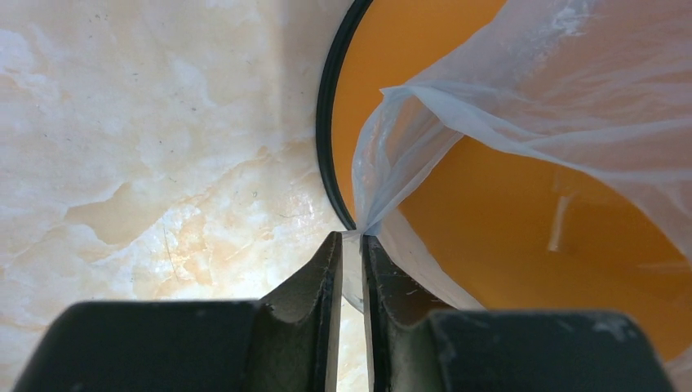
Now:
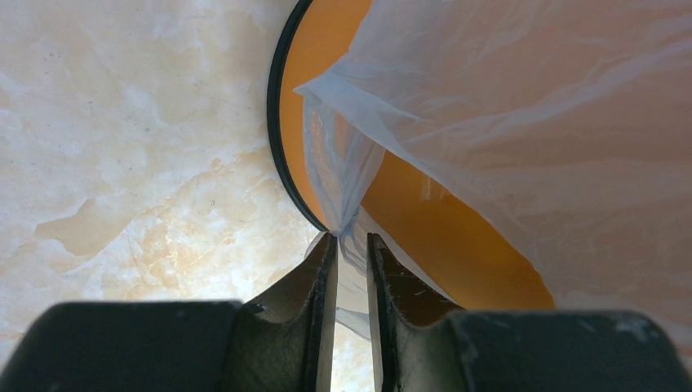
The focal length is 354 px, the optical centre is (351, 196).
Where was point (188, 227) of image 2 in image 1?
[227, 219]
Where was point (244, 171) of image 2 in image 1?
[290, 161]
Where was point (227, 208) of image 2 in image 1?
[269, 201]
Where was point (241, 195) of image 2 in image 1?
[284, 188]
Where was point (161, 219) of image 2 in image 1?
[199, 209]
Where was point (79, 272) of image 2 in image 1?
[109, 262]
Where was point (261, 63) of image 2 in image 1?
[319, 44]
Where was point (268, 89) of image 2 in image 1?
[323, 73]
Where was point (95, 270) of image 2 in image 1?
[125, 261]
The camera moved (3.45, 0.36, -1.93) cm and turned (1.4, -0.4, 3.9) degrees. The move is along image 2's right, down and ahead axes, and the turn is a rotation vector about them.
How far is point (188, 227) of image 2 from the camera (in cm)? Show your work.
Match in image 1: (227, 219)
Lens distortion: small
Without the rotation = (227, 219) rotated by (-1.4, 0.4, -3.9) degrees = (232, 236)
Shift in x = 232 − 188 = 44 px
Pixels from centre = 232 − 351 = -119 px
Depth = (focal length × move right − pixels from centre × move ahead) ÷ shift = (354 × 3.45 − (-119) × (-1.93)) ÷ 44 = (1221.3 − 229.67) ÷ 44 = 991.63 ÷ 44 = 22.5 cm
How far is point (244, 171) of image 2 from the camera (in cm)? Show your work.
Match in image 1: (290, 161)
Lens distortion: small
Without the rotation = (290, 161) rotated by (-1.4, 0.4, -3.9) degrees = (291, 174)
Shift in x = 291 − 244 = 47 px
Pixels from centre = 291 − 351 = -60 px
Depth = (focal length × move right − pixels from centre × move ahead) ÷ shift = (354 × 3.45 − (-60) × (-1.93)) ÷ 47 = (1221.3 − 115.8) ÷ 47 = 1105.5 ÷ 47 = 23.5 cm
